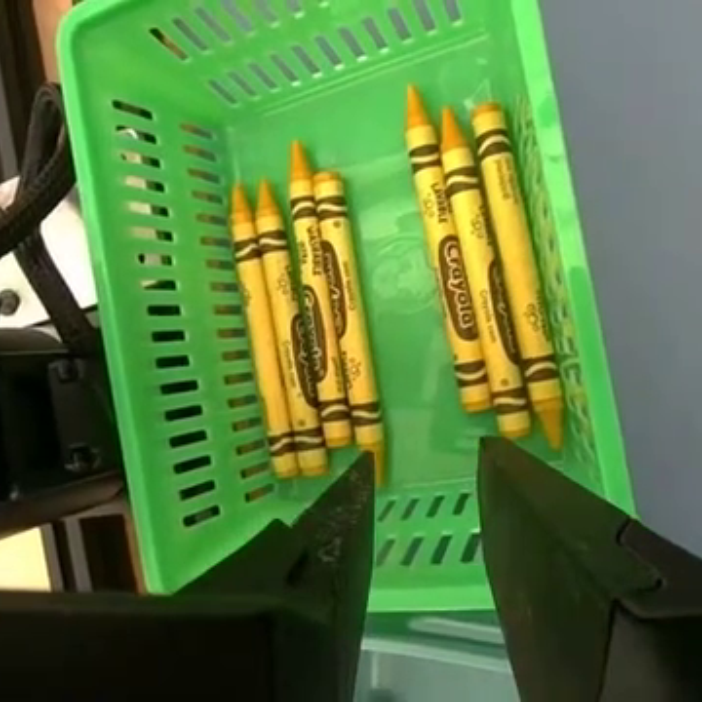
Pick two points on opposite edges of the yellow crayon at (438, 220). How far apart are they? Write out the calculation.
True size ≈ 9.3 cm
Edge pixels: (409, 86), (479, 410)
Size in the image = √((479 − 409)² + (410 − 86)²) = 331 px
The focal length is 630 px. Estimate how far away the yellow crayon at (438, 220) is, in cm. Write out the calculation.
Depth = focal length × true size / size in the image = 630 × 9.3 / 331 = 17.7 cm
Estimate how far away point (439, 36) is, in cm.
17.5
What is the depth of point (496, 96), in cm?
17.3
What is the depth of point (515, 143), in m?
0.170
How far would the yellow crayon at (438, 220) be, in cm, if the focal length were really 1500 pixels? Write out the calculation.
Depth = focal length × true size / size in the image = 1500 × 9.3 / 331 = 42.1 cm
